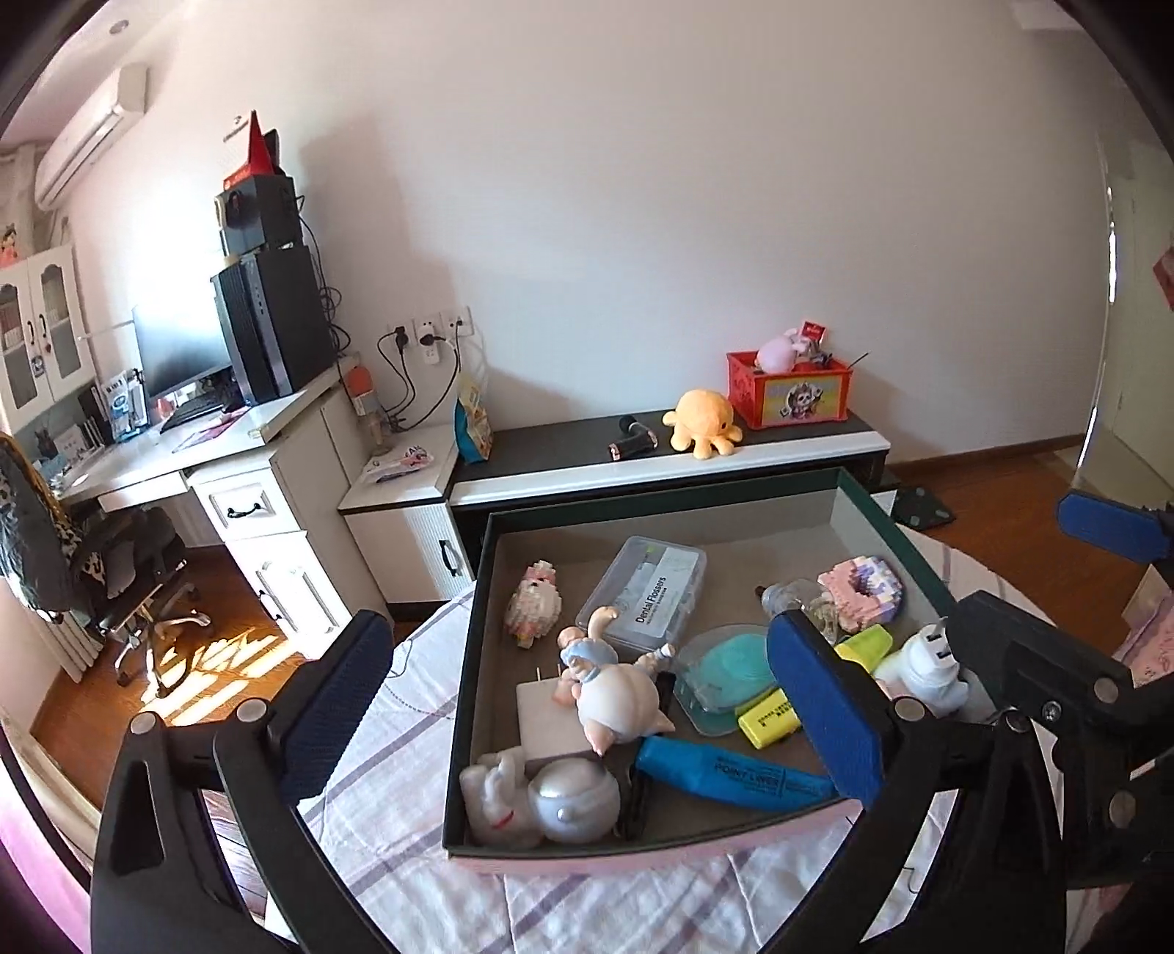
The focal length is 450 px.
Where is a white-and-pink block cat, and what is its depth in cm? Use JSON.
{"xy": [533, 602], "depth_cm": 27.9}
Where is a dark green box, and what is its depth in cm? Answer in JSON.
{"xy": [660, 508], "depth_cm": 32.5}
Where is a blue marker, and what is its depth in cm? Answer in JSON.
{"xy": [734, 774], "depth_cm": 16.8}
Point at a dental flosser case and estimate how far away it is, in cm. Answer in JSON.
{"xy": [647, 596], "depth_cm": 26.4}
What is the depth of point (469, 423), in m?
1.154
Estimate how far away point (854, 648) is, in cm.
20.3
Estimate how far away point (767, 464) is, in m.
1.014
